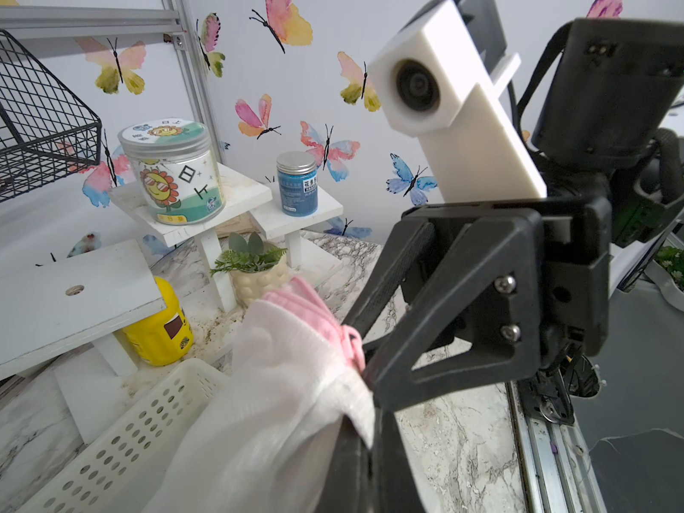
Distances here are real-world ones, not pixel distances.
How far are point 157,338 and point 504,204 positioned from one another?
1.501 ft

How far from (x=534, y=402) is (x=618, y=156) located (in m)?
0.407

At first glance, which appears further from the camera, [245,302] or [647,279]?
[647,279]

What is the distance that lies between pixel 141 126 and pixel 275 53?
15.63 inches

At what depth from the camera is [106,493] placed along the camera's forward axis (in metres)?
0.334

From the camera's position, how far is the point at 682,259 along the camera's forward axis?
1.959 ft

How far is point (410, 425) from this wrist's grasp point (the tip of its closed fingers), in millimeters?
369

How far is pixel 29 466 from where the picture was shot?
37.4 cm

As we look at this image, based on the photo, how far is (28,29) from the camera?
410 millimetres

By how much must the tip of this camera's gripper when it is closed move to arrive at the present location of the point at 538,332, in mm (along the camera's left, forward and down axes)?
(-71, 15, -23)

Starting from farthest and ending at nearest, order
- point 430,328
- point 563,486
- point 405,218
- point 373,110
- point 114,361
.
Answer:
point 373,110, point 114,361, point 563,486, point 405,218, point 430,328

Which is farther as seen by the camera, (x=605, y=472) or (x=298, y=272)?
(x=298, y=272)

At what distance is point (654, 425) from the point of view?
397 mm

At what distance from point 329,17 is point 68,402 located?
71.8cm

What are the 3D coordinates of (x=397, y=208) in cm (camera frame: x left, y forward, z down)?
(-14.6, 73.4, -11.5)

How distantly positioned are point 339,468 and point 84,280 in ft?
1.457

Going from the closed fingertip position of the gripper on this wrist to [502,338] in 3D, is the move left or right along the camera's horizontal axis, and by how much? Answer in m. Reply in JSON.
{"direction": "right", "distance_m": 0.057}

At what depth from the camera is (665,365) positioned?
474mm

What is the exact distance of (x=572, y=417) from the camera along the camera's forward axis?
0.398 m

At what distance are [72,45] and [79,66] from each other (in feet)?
0.085

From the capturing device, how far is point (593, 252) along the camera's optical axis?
0.338 feet

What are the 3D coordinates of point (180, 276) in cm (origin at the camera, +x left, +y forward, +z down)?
(33.3, 63.1, 4.0)

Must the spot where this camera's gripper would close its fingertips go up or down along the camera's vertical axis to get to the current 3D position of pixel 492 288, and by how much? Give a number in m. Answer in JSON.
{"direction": "up", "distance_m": 0.040}

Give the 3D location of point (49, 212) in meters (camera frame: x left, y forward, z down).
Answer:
(0.458, 0.495, -0.065)

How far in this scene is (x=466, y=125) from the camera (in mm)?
109

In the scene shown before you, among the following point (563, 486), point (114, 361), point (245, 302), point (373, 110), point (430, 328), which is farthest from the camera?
point (373, 110)

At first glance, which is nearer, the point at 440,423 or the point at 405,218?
the point at 405,218
